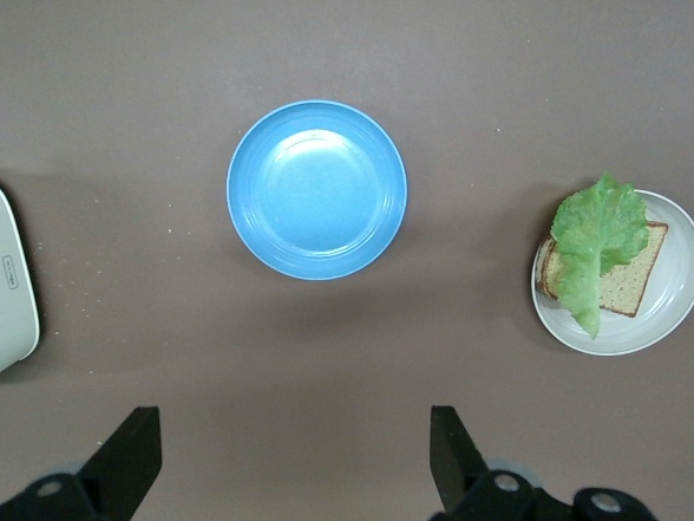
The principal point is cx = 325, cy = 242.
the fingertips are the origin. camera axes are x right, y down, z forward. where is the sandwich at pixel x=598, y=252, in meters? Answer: (0.291, -0.052, 0.302)
